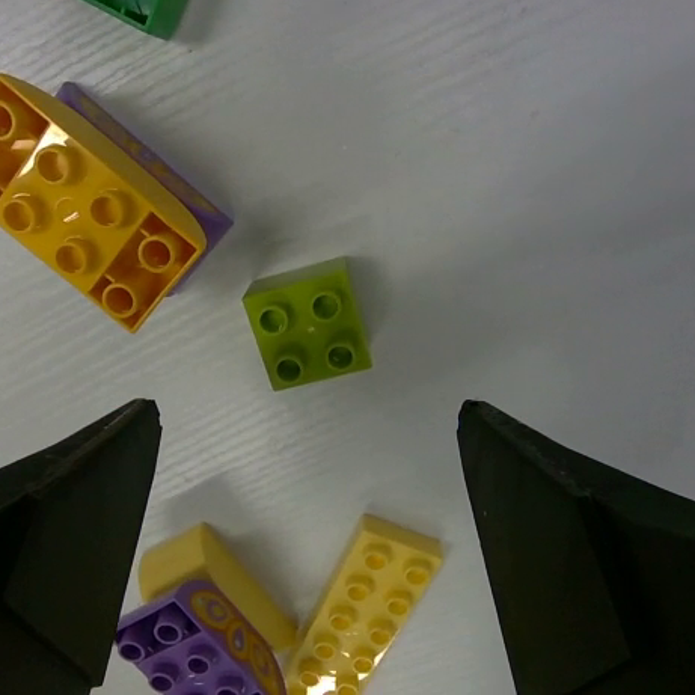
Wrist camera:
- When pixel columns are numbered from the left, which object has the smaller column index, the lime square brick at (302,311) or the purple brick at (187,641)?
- the purple brick
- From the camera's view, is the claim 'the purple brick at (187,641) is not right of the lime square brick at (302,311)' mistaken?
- no
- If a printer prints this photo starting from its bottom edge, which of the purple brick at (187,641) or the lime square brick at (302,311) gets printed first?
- the purple brick
